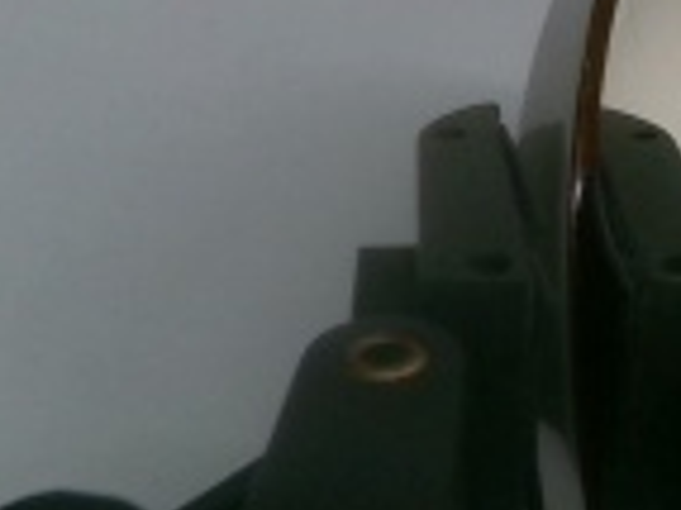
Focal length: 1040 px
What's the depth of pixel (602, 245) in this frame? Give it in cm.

About 8.4 centimetres.

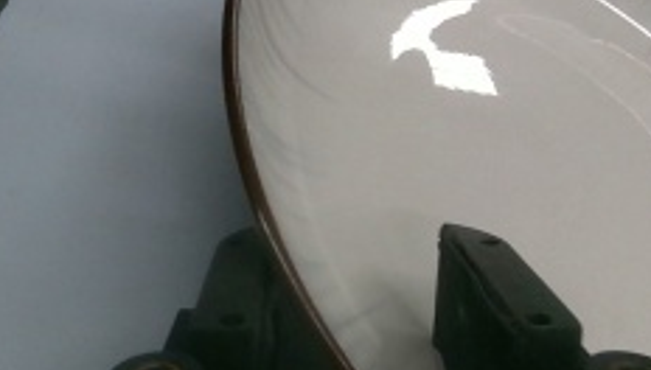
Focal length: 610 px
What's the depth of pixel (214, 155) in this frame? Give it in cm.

About 12.6 centimetres.

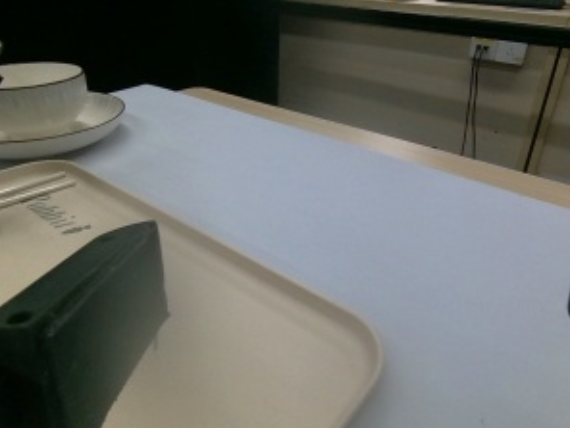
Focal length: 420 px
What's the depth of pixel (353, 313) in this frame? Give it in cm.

About 23.2 centimetres.

